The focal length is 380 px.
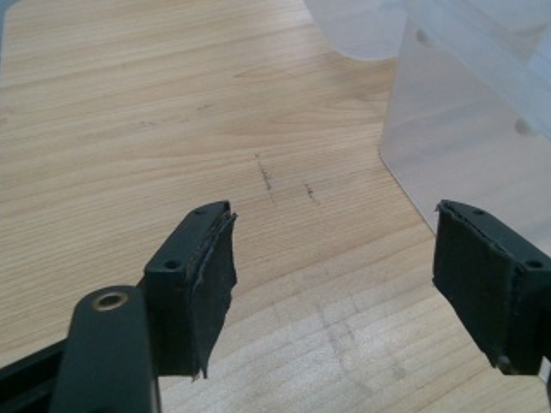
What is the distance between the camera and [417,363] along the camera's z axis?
156 mm

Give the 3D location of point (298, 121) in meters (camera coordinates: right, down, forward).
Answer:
(0.016, -0.056, 0.246)

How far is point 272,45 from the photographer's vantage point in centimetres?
29.7

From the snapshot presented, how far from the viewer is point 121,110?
257 mm

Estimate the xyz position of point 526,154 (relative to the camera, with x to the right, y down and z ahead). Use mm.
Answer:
(88, -19, 126)

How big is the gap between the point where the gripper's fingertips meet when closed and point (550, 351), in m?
0.062

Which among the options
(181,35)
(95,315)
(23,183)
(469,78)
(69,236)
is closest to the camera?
(95,315)

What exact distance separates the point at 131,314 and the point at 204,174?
16.3 centimetres

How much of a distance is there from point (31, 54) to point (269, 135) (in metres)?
0.207

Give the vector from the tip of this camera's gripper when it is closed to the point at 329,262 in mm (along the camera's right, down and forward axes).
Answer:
(11, 21, 73)

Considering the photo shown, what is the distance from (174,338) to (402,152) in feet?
0.539

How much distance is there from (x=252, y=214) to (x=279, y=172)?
3.3 centimetres

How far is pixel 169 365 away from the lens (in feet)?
0.245

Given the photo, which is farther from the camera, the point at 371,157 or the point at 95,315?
the point at 371,157

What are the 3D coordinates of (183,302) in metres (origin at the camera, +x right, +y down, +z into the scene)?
(-0.017, 0.018, 0.071)

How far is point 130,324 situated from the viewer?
2.45 inches

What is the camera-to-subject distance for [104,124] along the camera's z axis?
0.250 meters

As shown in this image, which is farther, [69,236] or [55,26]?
[55,26]

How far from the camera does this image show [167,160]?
0.754 feet

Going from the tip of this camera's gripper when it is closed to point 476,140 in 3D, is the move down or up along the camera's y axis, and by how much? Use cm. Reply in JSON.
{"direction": "up", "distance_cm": 3.4}

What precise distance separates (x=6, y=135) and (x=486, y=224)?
27.9 centimetres

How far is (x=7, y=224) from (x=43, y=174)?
0.116 feet

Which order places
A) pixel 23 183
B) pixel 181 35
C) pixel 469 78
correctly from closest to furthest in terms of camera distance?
1. pixel 469 78
2. pixel 23 183
3. pixel 181 35

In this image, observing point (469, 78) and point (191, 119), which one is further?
point (191, 119)

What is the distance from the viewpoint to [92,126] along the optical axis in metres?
0.250

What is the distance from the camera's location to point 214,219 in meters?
0.091

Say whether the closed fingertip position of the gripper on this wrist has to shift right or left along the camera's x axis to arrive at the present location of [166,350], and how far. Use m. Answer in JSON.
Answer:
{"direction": "left", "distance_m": 0.037}
